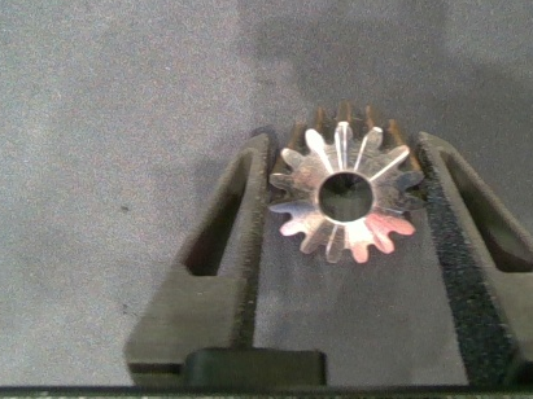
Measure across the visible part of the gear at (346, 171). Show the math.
True size: about 3.4 cm
Endpoints: (346, 122), (346, 248)
Size in the image = 248 - 122 = 126 px
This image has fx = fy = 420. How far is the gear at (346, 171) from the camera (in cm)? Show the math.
Distance = focal length * true size / size in the image = 420 * 3.4 / 126 = 11.3 cm
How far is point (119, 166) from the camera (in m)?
0.15
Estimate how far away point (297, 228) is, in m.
0.12
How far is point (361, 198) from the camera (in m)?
0.11
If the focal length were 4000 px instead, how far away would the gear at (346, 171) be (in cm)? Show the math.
Distance = focal length * true size / size in the image = 4000 * 3.4 / 126 = 107.9 cm
